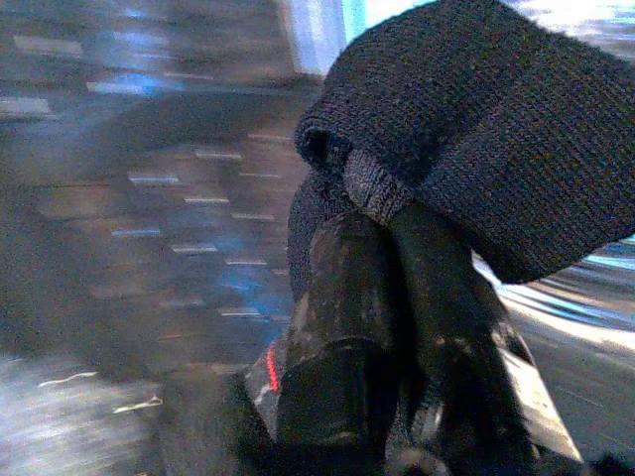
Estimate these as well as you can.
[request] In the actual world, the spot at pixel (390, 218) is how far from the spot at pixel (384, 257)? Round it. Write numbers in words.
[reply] One centimetre
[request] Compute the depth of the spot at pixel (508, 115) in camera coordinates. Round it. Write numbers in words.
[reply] Seven centimetres
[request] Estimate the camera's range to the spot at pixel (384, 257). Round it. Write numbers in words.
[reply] Seven centimetres
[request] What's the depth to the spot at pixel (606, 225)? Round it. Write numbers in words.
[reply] Seven centimetres
